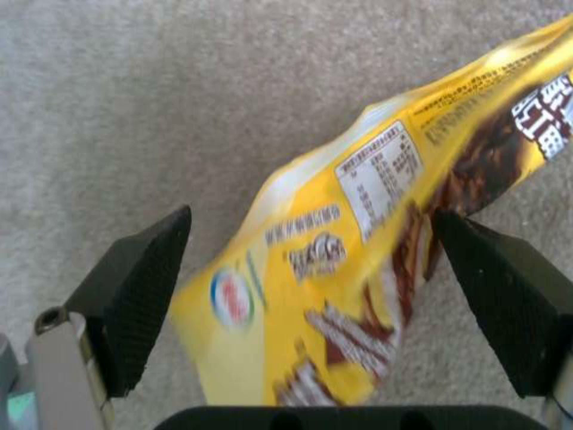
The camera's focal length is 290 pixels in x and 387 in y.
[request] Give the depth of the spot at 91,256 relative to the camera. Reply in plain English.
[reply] From the lens, the spot at 91,256 is about 342 mm away.
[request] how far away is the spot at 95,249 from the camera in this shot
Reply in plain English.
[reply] The depth of the spot at 95,249 is 344 mm.
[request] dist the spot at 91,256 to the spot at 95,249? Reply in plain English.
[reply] Straight-line distance, the spot at 91,256 to the spot at 95,249: 8 mm.
